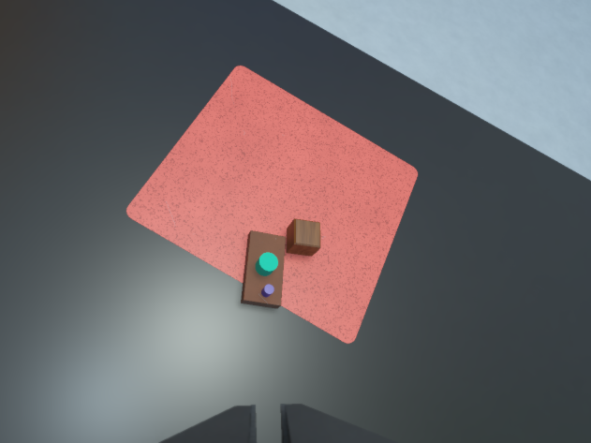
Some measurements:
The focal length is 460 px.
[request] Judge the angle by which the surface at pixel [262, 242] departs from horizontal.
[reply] 0 deg
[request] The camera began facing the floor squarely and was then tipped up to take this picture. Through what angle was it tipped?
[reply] 31 deg
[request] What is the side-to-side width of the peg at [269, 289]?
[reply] 1.0 cm
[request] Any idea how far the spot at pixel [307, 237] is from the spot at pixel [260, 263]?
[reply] 6.0 cm
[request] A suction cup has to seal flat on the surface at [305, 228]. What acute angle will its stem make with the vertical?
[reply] 0 deg
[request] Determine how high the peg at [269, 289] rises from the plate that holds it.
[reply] 1.2 cm
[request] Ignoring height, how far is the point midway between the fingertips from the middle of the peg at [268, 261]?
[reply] 16.7 cm
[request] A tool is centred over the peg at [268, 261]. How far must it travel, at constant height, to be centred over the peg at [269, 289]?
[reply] 2.6 cm
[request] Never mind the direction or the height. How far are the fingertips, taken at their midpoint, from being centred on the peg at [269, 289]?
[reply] 14.5 cm
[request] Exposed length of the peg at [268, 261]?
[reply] 1.7 cm
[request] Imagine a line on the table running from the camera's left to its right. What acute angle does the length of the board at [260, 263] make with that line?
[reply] 87 deg
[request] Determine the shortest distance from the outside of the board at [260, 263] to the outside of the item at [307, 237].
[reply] 0.4 cm
